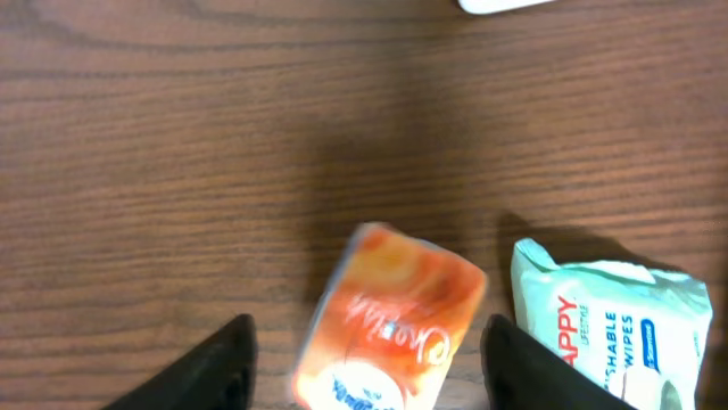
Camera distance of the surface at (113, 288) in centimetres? approx. 17.6 cm
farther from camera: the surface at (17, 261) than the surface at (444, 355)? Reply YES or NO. YES
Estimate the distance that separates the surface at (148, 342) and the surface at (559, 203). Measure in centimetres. approx. 20.2 cm
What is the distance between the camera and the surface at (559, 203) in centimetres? approx. 17.1 cm
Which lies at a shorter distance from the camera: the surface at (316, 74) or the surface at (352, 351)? the surface at (352, 351)
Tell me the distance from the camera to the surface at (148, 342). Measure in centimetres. approx. 17.1 cm
